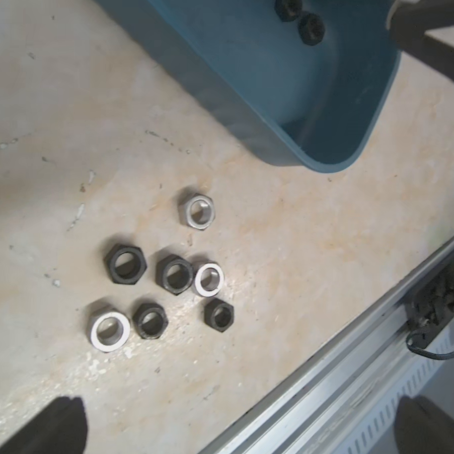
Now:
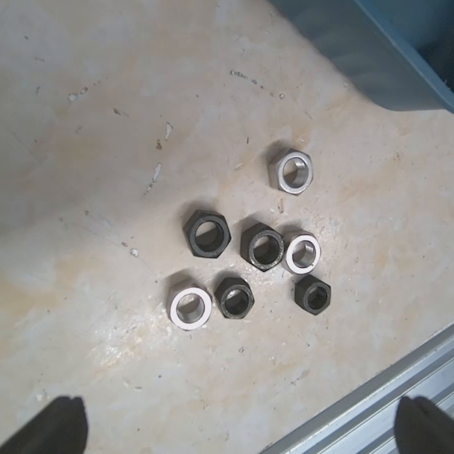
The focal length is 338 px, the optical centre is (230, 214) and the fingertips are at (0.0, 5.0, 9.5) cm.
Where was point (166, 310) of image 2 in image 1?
[87, 335]
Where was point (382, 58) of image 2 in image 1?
[258, 127]
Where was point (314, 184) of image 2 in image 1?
[217, 222]
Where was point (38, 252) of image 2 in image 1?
out of view
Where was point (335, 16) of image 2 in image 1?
[224, 95]
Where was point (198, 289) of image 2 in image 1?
[117, 313]
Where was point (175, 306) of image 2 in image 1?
[96, 330]
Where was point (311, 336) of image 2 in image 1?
[220, 353]
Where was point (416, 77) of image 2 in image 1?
[280, 142]
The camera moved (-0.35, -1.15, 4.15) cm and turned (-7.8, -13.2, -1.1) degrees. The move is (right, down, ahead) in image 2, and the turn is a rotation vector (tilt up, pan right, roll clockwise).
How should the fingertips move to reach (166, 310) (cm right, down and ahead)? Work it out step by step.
Same point in image 1: (87, 335)
Lens distortion: small
With the camera's turn undone = (87, 335) rotated by (7.8, 13.2, 1.1) degrees = (174, 277)
Shift in y = 277 − 310 = -33 px
Pixels from centre = 277 − 214 = 63 px
Depth = (focal length × move down − pixels from centre × move ahead) ÷ shift = (338 × (-1.15) − 63 × 4.15) ÷ (-33) = (-388.7 − 261.45) ÷ (-33) = -650.15 ÷ (-33) = 19.7 cm
Right of the camera ≈ -3.7 cm
Down from the camera ≈ 5.2 cm
Offset = (right, down, depth) − fingertips = (-3.7, 5.2, 19.7) − (0.0, 5.0, 9.5) = (-3.7, 0.2, 10.2) cm
Between the fingers? no
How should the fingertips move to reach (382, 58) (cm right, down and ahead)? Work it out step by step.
Same point in image 1: (258, 127)
Lens distortion: small
With the camera's turn undone = (258, 127) rotated by (7.8, 13.2, 1.1) degrees = (345, 71)
Shift in x = 345 − 382 = -37 px
Pixels from centre = 345 − 230 = 115 px
Depth = (focal length × move right − pixels from centre × move ahead) ÷ shift = (338 × (-0.35) − 115 × 4.15) ÷ (-37) = (-118.3 − 477.25) ÷ (-37) = -595.55 ÷ (-37) = 16.1 cm
Right of the camera ≈ 7.2 cm
Down from the camera ≈ -7.0 cm
Offset = (right, down, depth) − fingertips = (7.2, -7.0, 16.1) − (0.0, 5.0, 9.5) = (7.2, -12.0, 6.6) cm
Between the fingers? no
